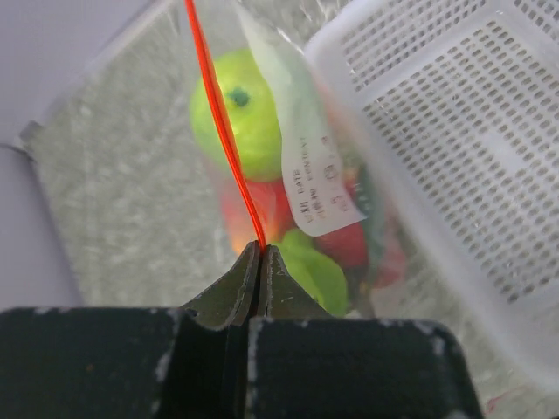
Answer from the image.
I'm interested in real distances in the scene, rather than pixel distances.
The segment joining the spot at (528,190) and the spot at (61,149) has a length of 67 cm.
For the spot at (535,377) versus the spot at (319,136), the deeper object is the spot at (535,377).
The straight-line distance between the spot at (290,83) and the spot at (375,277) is 27 cm.
